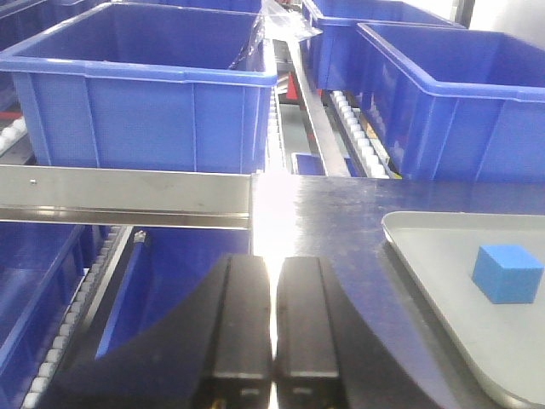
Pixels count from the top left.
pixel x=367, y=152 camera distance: 28.4 inches
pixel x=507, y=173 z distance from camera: 23.9 inches
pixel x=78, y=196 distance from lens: 24.4 inches
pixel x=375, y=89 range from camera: 31.1 inches
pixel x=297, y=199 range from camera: 19.6 inches
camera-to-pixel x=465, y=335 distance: 12.3 inches
